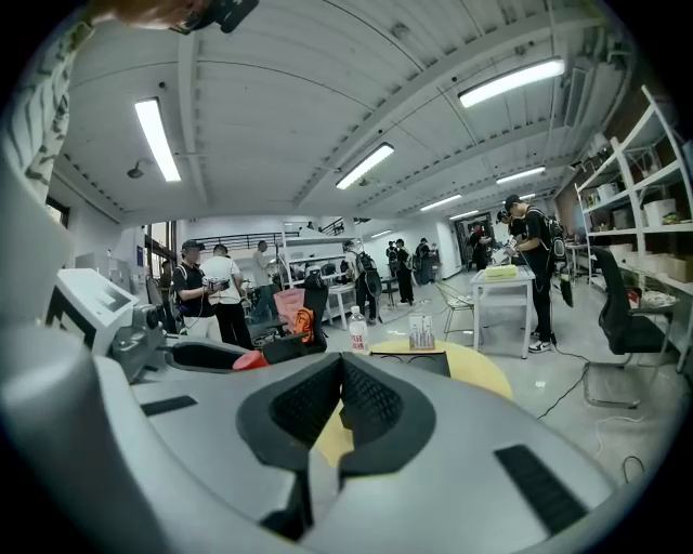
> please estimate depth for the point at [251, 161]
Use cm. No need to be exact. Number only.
194
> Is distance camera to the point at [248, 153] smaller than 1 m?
no
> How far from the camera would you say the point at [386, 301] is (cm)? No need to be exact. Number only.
425
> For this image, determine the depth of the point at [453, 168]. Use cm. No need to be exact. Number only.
286
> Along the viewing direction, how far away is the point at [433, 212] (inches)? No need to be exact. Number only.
194
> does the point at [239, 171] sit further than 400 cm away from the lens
no
